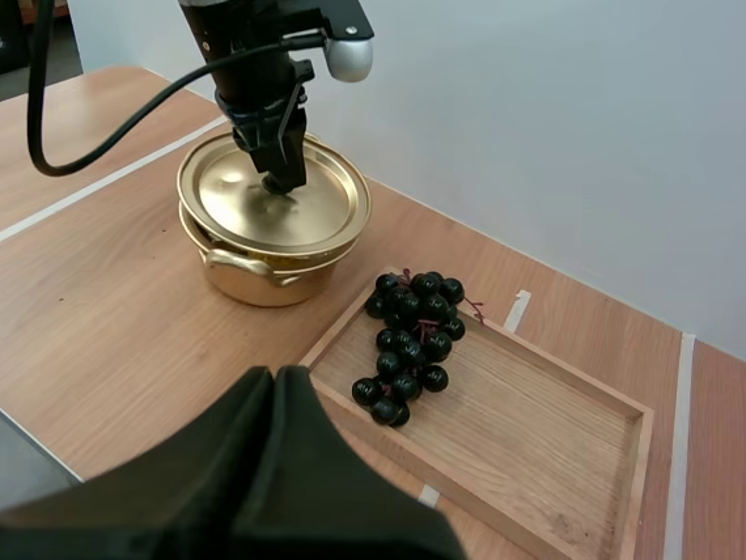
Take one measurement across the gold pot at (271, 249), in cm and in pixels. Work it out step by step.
True size ≈ 16.1 cm
Edge pixels: (181, 219), (367, 219)
Apparent size = 367 − 181 = 186 px
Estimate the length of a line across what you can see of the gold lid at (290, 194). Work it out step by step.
True size ≈ 17.2 cm
Edge pixels: (179, 193), (369, 196)
Apparent size = √((369 − 179)² + (196 − 193)²) = 190 px
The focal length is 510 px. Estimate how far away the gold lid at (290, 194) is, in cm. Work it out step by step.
Distance from the camera = focal length × true size ÷ apparent size = 510 × 17.2 ÷ 190 = 46.2 cm
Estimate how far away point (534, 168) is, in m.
0.526
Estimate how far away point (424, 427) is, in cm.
39.6
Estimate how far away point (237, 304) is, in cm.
46.9
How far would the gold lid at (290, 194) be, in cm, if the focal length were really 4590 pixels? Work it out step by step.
Distance from the camera = focal length × true size ÷ apparent size = 4590 × 17.2 ÷ 190 = 415.5 cm
